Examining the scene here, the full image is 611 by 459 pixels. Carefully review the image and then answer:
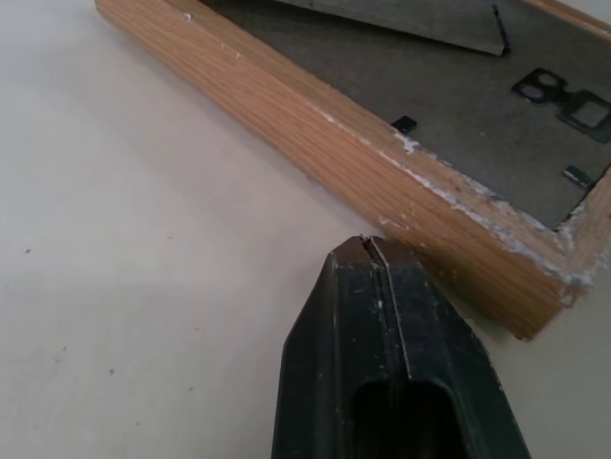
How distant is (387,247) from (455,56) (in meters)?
0.074

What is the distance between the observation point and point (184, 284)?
0.102m

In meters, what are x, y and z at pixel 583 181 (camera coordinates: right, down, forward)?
(0.060, -0.010, 0.094)

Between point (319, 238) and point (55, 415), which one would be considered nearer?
point (55, 415)

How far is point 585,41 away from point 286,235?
128 mm

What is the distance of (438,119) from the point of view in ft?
0.341

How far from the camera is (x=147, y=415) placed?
0.085 m

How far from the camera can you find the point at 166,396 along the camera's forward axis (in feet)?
0.288

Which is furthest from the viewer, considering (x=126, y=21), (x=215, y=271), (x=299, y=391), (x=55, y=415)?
(x=126, y=21)

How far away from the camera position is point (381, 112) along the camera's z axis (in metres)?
0.103

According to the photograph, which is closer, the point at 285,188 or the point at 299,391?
the point at 299,391

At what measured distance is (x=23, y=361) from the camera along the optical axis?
0.090m

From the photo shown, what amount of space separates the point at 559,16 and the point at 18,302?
0.194m

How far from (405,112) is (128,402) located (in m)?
0.085

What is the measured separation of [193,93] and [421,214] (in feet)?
0.287

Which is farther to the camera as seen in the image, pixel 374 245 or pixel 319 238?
pixel 319 238

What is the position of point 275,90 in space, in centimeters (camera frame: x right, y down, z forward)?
(-0.7, -3.2, 10.4)

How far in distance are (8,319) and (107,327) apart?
0.020 metres

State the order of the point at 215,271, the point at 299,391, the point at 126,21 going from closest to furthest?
the point at 299,391 < the point at 215,271 < the point at 126,21

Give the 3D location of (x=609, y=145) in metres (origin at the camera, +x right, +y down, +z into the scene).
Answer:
(0.075, -0.021, 0.106)

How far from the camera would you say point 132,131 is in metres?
0.130

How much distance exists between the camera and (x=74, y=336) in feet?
0.306

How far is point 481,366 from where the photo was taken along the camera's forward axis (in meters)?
0.061
